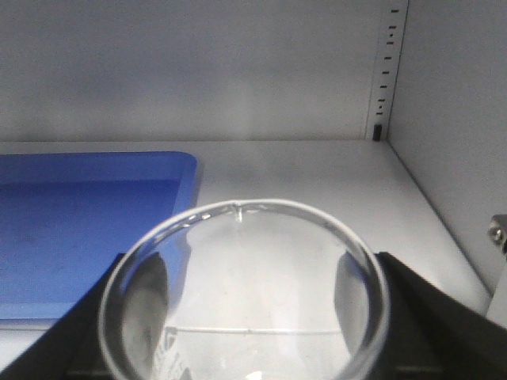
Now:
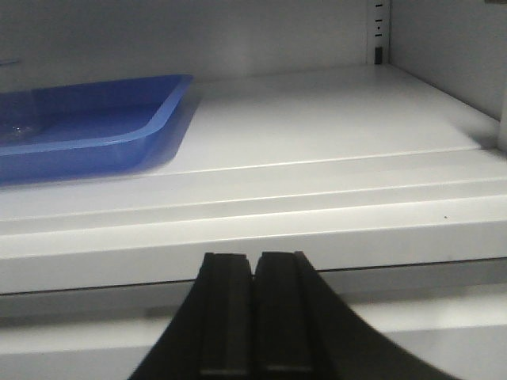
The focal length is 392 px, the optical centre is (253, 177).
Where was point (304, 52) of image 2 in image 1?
[305, 121]
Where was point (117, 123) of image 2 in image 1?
[119, 216]
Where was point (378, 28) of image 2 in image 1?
[380, 107]
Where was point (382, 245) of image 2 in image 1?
out of view
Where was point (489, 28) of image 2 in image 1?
[487, 194]
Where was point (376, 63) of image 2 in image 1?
[374, 139]
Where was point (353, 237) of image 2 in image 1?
out of view
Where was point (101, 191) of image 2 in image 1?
hidden
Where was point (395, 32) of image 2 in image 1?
[396, 117]
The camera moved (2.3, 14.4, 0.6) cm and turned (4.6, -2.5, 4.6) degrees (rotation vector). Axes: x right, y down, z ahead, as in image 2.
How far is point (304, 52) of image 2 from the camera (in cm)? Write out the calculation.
Match in image 1: (305, 121)
Lens distortion: small
Corrected for the turn = (305, 121) rotated by (-4.6, 2.5, -4.6) degrees = (319, 148)
Shift in y = 148 - 52 = 96 px
Pixels from centre = 148 - 177 = -29 px
Depth = (focal length * move down - pixels from centre * move ahead) / shift = (392 * 14.4 - (-29) * 0.6) / 96 = (5644.8 - (-17.4)) / 96 = 5662.2 / 96 = 59.0 cm
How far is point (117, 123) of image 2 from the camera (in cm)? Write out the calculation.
Match in image 1: (119, 216)
Lens distortion: small
Corrected for the turn = (119, 216) rotated by (-4.6, 2.5, -4.6) degrees = (141, 257)
Shift in y = 257 - 123 = 134 px
Pixels from centre = 257 - 177 = 80 px
Depth = (focal length * move down - pixels from centre * move ahead) / shift = (392 * 14.4 - 80 * 0.6) / 134 = (5644.8 - 48) / 134 = 5596.8 / 134 = 41.8 cm
